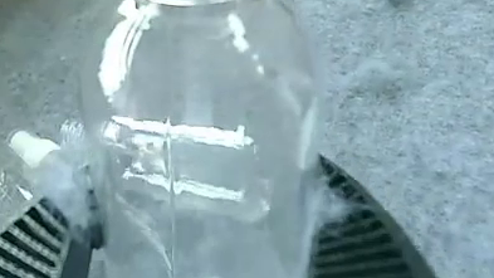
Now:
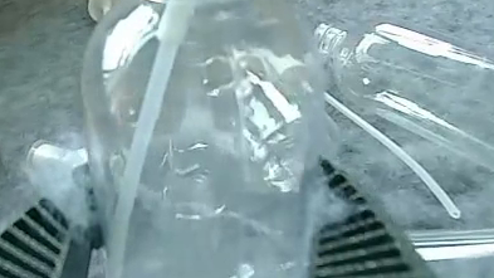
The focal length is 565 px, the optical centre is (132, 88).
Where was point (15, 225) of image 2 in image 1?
on the gripper
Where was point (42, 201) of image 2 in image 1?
on the gripper
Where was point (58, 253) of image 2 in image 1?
on the gripper
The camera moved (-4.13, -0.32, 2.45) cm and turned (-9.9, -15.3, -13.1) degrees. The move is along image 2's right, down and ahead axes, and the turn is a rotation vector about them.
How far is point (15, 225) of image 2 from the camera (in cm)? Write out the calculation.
Same point in image 1: it moves with the camera, so can't triangulate
Depth by eye ~ 10.9 cm
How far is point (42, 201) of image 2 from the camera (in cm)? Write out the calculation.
Same point in image 1: it moves with the camera, so can't triangulate
Depth by eye ~ 11.4 cm
